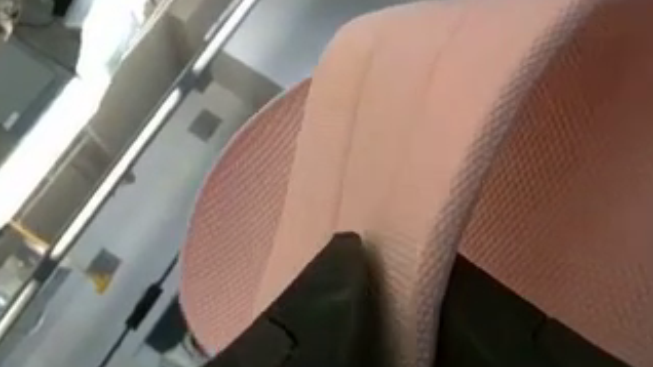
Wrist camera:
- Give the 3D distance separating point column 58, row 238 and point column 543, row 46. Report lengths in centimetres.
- 393 cm.
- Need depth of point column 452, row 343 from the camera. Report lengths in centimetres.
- 8 cm.
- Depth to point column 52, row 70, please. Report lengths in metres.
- 2.49 m.
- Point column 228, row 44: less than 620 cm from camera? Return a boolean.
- True
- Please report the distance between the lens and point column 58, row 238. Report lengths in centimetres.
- 370 cm.
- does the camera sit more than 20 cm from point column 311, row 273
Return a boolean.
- False
